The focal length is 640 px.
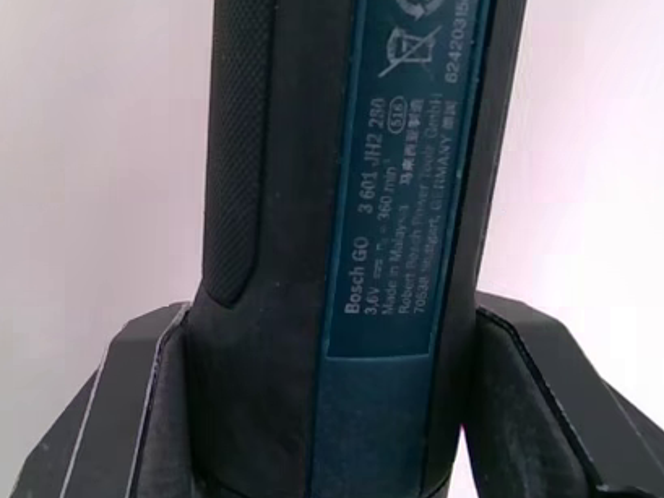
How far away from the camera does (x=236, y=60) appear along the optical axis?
6.8 cm

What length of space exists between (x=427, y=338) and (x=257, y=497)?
0.029 meters

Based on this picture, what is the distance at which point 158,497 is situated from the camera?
64 mm

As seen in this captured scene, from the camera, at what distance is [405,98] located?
0.064 metres

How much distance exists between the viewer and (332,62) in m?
0.063

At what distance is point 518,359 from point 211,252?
3.7 cm

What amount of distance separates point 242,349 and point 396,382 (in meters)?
0.018

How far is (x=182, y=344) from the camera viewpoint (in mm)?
81

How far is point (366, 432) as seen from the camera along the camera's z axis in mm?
74

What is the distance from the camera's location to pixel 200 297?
80 millimetres

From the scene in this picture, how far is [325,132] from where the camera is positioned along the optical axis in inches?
2.53

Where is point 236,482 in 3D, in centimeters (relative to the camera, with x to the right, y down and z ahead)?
(-1.2, 3.0, 7.9)

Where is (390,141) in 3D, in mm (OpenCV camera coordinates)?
(6, -11, 65)

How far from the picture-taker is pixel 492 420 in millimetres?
79

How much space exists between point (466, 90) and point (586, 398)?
0.034 m

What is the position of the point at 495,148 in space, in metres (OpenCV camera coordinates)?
(0.018, -0.011, 0.071)
